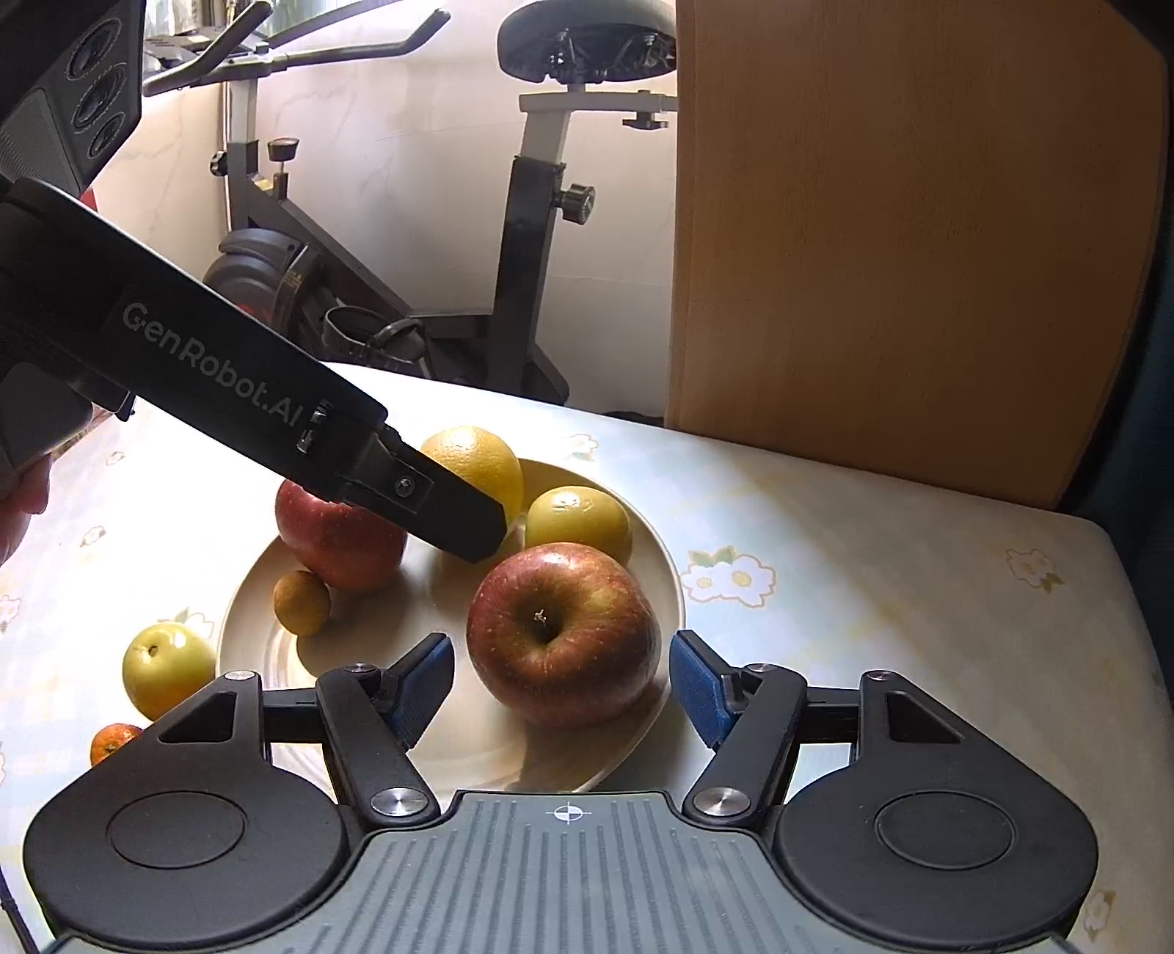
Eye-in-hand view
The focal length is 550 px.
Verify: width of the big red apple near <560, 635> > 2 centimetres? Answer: Yep.
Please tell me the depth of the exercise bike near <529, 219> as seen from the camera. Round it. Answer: Close to 63 centimetres.
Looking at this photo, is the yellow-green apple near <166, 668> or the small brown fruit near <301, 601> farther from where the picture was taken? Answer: The small brown fruit sits farther back.
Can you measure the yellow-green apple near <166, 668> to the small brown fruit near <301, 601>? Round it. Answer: Roughly 7 centimetres in a straight line.
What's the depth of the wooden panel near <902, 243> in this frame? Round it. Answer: It's roughly 24 centimetres from the lens.
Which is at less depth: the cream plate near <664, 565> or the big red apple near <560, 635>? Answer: Looks like the big red apple.
